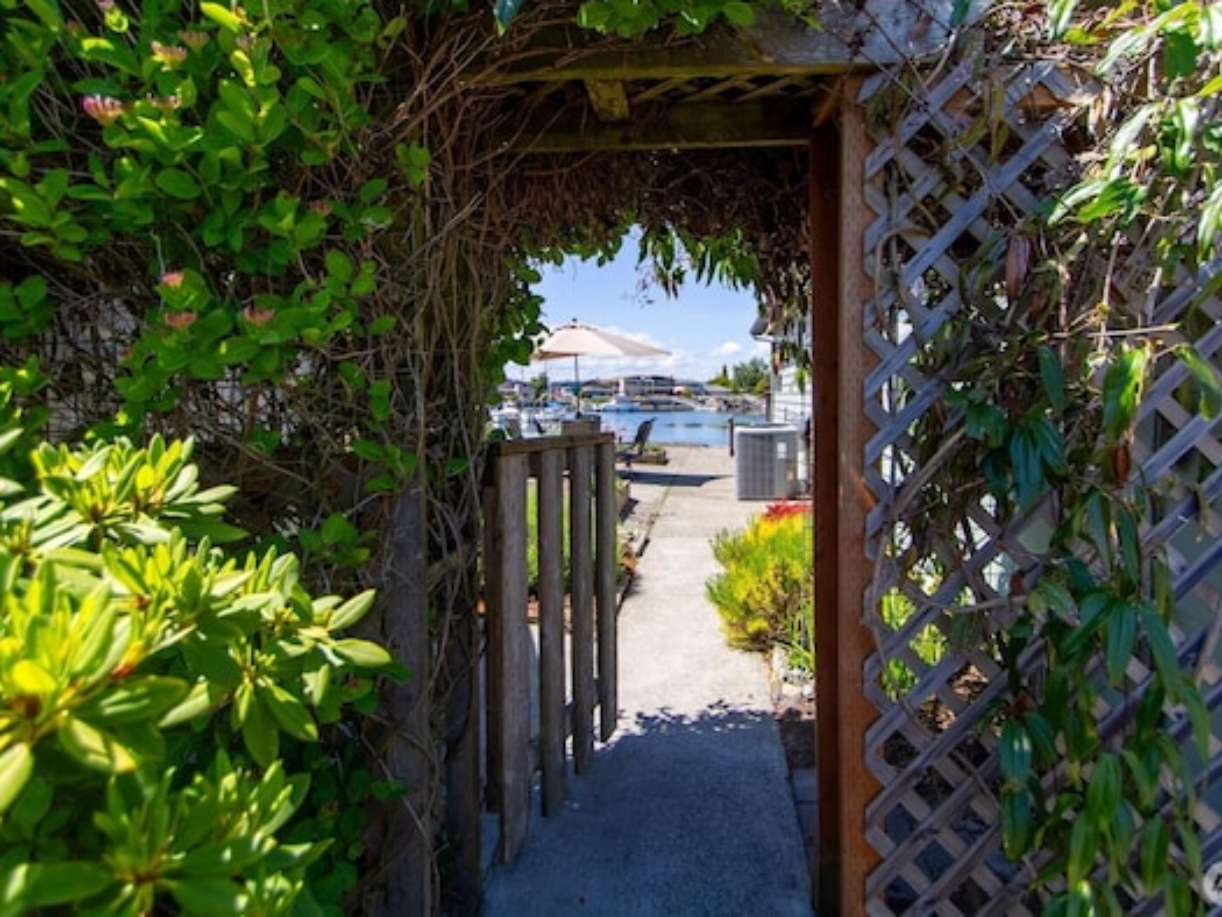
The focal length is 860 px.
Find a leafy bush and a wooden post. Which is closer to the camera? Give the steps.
Leafy bush: pixel (766, 583), depth ≈ 385.0 cm
Wooden post: pixel (508, 650), depth ≈ 251.6 cm
Depths: 251.6 < 385.0
Closer to the camera: wooden post
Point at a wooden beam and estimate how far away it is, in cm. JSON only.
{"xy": [748, 45], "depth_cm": 205.0}
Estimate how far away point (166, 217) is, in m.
1.893
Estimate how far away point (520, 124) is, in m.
2.383
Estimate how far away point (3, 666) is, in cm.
135.3
